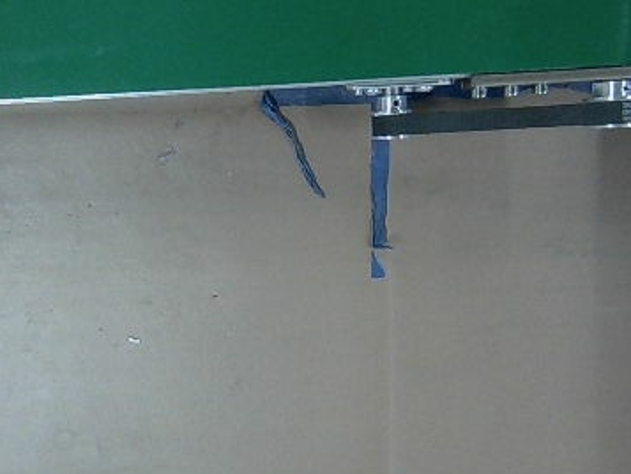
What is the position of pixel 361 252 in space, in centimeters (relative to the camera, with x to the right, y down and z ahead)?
(2.5, 0.8, 46.1)

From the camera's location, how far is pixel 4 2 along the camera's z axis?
0.371 meters

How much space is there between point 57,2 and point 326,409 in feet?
0.856

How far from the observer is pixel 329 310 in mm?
465

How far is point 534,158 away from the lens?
45.6cm

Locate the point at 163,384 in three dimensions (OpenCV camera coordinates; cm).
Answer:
(-8.7, 8.5, 46.8)

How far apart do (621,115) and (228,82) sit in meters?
0.179

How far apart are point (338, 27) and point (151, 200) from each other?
149 millimetres

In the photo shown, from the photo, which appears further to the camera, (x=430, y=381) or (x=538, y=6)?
(x=430, y=381)

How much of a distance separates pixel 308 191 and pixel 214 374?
0.385 ft

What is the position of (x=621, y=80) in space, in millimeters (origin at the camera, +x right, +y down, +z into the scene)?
(138, -71, 380)

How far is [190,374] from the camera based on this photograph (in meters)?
0.468

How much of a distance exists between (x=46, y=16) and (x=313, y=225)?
6.97 inches

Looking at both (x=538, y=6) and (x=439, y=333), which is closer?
(x=538, y=6)

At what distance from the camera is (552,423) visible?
475 mm

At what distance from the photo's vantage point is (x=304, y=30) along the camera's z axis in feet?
1.232

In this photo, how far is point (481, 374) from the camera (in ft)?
1.545

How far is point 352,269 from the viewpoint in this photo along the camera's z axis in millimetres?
462

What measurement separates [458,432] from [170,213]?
0.206m

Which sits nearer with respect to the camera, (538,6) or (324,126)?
(538,6)

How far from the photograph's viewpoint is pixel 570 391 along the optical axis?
473 millimetres
